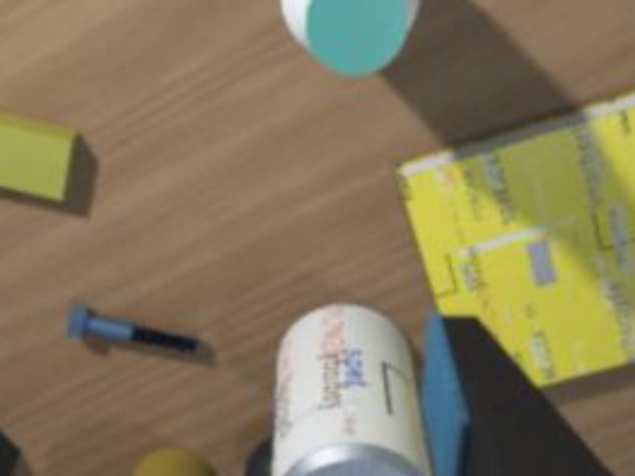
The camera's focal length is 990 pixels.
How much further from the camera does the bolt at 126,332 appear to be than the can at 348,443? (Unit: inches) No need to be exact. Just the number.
4
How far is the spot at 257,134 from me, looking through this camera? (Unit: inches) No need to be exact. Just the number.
18
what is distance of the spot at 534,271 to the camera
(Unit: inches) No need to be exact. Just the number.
18
